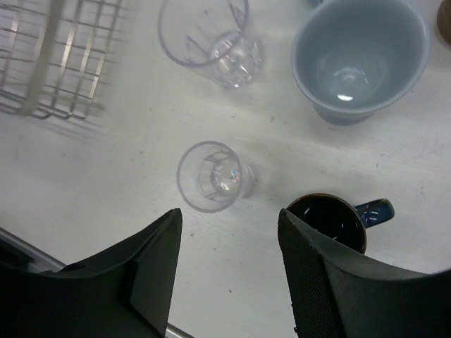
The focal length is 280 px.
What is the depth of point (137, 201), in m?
0.354
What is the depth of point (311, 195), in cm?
20.9
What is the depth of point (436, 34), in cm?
25.3
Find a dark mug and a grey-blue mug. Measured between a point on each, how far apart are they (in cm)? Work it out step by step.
Dark mug: pixel (328, 221), depth ≈ 22.1 cm
Grey-blue mug: pixel (359, 52), depth ≈ 22.4 cm
Difference across the image ≈ 14.0 cm
Depth difference = 22.4 - 22.1 = 0.3 cm
Total distance = √(difference across the image² + depth difference²) = √(14.0² + 0.3²) = 14.0 cm
